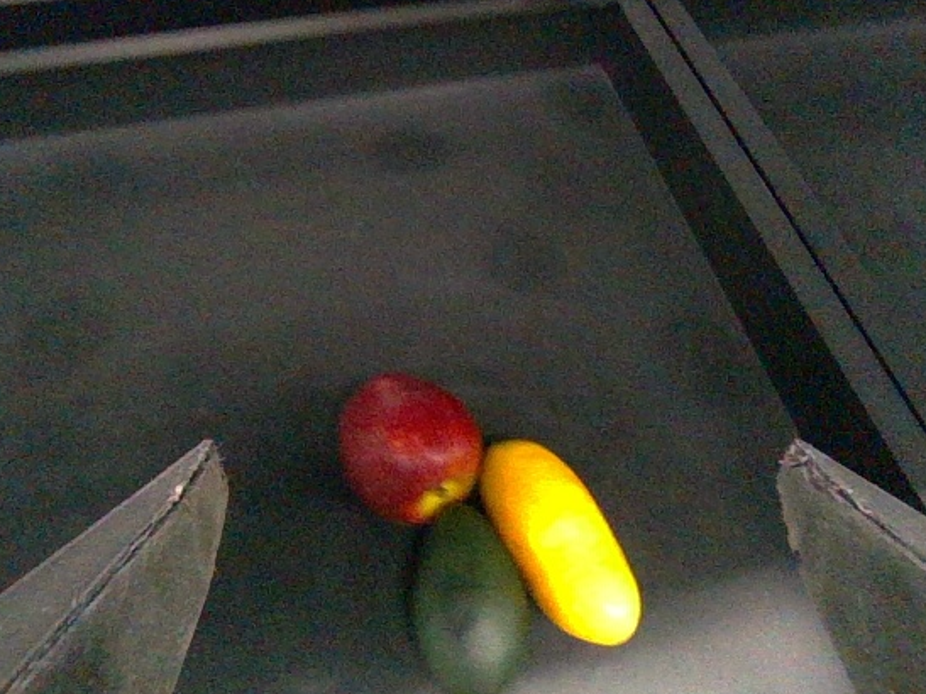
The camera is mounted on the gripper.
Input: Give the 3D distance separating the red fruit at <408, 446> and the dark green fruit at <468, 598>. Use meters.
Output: Roughly 0.083 m.
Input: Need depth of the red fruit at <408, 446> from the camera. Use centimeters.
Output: I'd estimate 37.0 cm.
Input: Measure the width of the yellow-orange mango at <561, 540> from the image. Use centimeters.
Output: That'd be about 5.4 cm.
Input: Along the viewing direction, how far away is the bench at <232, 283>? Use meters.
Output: The bench at <232, 283> sits about 0.514 m away.
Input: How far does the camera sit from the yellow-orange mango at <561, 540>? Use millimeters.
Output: It's roughly 351 mm from the lens.
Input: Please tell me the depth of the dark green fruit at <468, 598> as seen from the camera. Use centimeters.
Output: It's 33.6 cm away.
